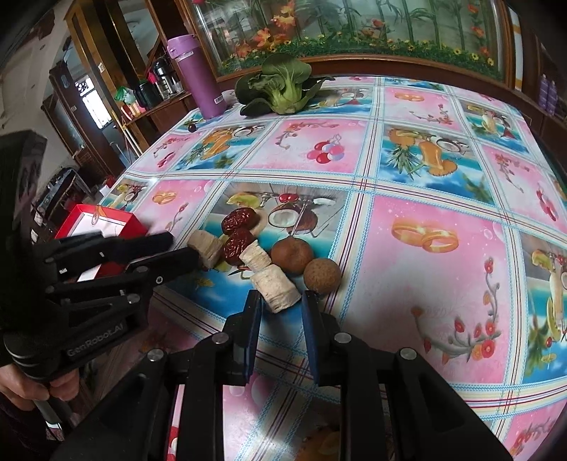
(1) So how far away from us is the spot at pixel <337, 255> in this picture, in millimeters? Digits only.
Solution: 144
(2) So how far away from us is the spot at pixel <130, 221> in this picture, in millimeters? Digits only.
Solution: 197
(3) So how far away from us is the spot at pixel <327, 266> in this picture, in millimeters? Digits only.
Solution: 125
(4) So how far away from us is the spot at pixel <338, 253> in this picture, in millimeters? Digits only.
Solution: 145
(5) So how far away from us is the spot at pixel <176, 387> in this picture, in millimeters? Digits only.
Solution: 63
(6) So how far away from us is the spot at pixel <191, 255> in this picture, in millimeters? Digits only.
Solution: 145
